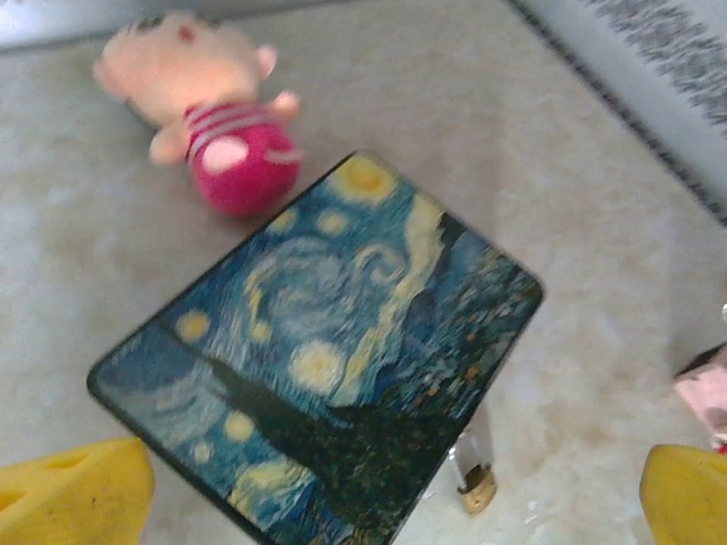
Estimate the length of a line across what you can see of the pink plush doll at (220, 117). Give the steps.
Physical size ~ 16.7 cm
Endpoints: (152, 17), (278, 200)
Size in pixels = sqrt((278 - 152)**2 + (200 - 17)**2) = 222 px
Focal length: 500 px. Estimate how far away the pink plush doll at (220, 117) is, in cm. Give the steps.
Distance from the camera = focal length * physical size / size in pixels = 500 * 16.7 / 222 = 37.6 cm
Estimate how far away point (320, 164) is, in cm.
46.7
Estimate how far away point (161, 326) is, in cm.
27.2
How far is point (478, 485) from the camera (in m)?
0.335
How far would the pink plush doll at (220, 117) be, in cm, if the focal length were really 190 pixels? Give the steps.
Distance from the camera = focal length * physical size / size in pixels = 190 * 16.7 / 222 = 14.3 cm
